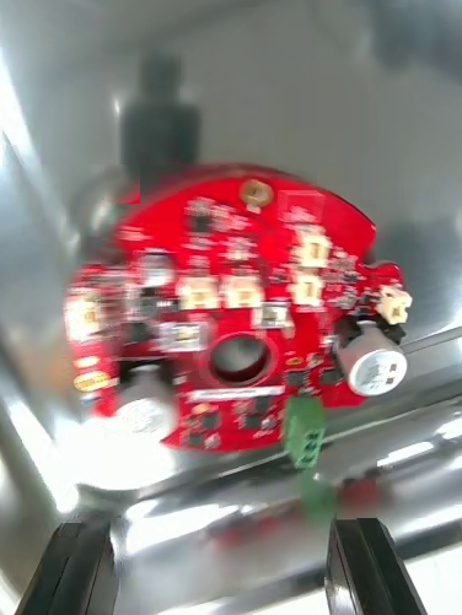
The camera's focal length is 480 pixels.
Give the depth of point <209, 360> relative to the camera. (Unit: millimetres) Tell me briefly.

Close to 139 mm.

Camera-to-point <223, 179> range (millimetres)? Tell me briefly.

Roughly 112 mm.

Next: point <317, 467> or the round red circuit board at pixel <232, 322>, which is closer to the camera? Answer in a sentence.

Pretty sure it's the round red circuit board at pixel <232, 322>.

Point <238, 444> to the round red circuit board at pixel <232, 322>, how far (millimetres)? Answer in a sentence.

I get 49 mm.

